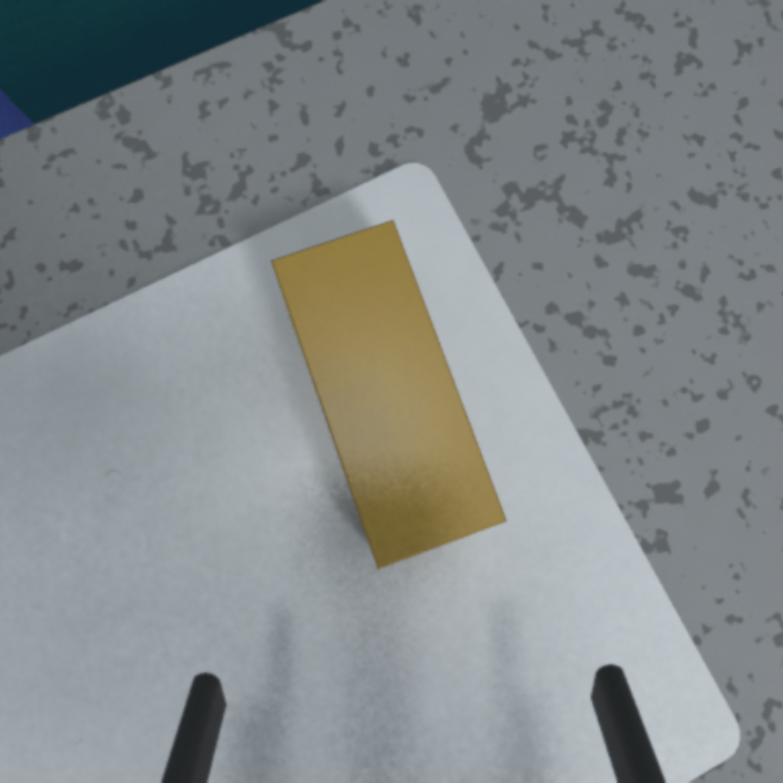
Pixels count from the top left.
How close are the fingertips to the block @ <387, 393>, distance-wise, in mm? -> 112 millimetres
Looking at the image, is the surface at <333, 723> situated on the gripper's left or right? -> Left
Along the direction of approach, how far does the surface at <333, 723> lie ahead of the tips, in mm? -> 64 millimetres
